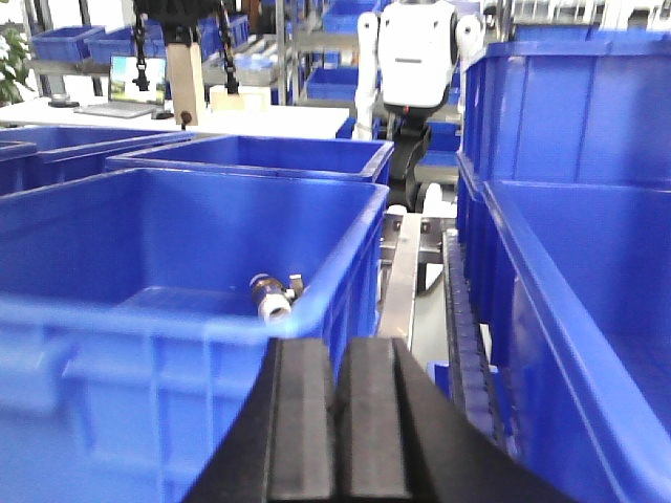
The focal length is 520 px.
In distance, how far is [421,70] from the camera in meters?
2.16

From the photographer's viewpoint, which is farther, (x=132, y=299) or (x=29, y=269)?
(x=132, y=299)

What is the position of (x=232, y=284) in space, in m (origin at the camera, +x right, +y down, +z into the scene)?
(-0.139, 0.068, 0.702)

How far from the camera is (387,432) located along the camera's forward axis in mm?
88

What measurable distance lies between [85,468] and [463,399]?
344mm

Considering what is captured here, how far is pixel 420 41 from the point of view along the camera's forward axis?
2.11 meters

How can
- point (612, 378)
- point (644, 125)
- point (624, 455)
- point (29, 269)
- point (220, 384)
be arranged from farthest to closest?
1. point (644, 125)
2. point (29, 269)
3. point (220, 384)
4. point (612, 378)
5. point (624, 455)

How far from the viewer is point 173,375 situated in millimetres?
230

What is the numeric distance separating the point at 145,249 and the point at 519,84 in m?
0.47

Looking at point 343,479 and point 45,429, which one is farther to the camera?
point 45,429

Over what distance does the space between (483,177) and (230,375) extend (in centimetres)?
46.1

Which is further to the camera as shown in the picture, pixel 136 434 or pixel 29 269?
pixel 29 269

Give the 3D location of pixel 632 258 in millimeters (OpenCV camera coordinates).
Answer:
(317, 25, 558)

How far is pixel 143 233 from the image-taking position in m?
0.62

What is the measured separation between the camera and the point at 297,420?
88 millimetres

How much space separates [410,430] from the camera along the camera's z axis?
8.8 cm

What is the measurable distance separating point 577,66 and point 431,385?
1.769ft

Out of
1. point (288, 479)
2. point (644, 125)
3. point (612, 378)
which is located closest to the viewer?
point (288, 479)

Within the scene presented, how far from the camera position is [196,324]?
8.71 inches

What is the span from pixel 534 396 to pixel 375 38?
6.849ft

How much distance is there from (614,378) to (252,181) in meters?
0.47

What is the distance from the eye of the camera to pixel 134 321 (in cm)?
22.0

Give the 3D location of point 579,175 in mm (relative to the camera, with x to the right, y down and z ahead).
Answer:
(265, -64, 568)
